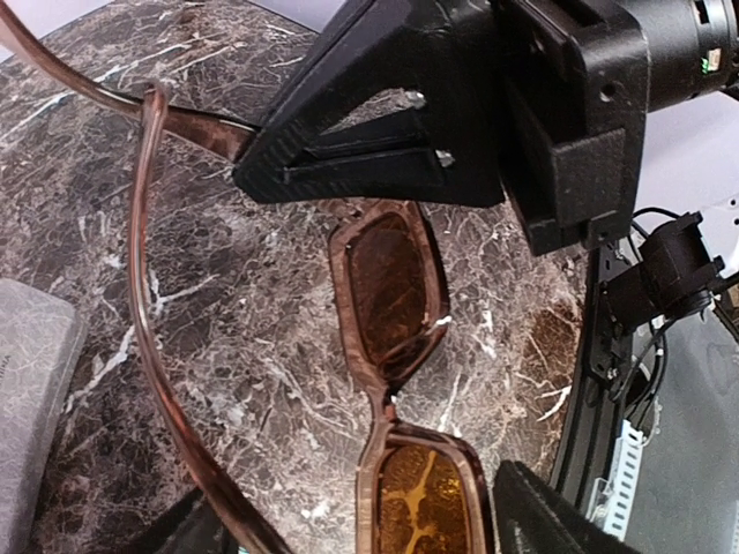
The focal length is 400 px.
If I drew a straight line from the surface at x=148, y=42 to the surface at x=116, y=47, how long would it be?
39 mm
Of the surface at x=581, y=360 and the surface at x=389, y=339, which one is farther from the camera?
the surface at x=581, y=360
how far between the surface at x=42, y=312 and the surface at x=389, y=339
205 mm
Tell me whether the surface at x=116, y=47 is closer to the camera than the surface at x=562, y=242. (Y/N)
N
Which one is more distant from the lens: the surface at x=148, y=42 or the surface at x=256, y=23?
the surface at x=256, y=23
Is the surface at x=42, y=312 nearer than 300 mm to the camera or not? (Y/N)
Y
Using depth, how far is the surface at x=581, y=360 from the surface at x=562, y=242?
317 mm
